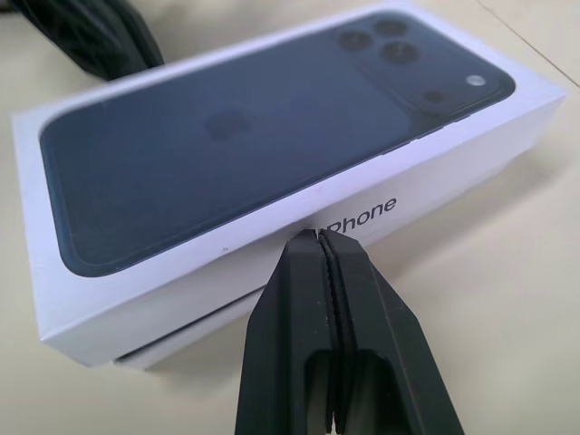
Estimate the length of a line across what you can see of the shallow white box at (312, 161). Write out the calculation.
Real size ≈ 16.9 cm
Edges: (30, 258), (548, 81)
Size in the image = √((548 - 30)² + (258 - 81)²) = 547 px
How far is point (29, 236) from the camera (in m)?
0.09
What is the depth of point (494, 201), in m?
0.15
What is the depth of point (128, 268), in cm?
8.4
